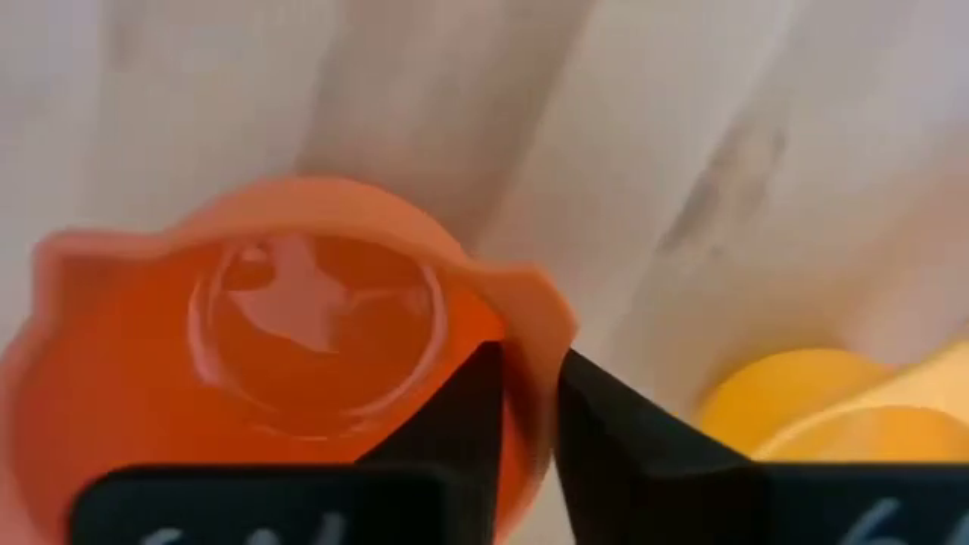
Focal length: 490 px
Question: Whether the yellow cup seen at x=819, y=401 is to the gripper's right. Write 1 for yes and 0 for no.
Answer: 1

Question: For alignment with the yellow cup seen at x=819, y=401, how much vertical motion in the tool frame does the gripper need?
Answer: 1.0 centimeters down

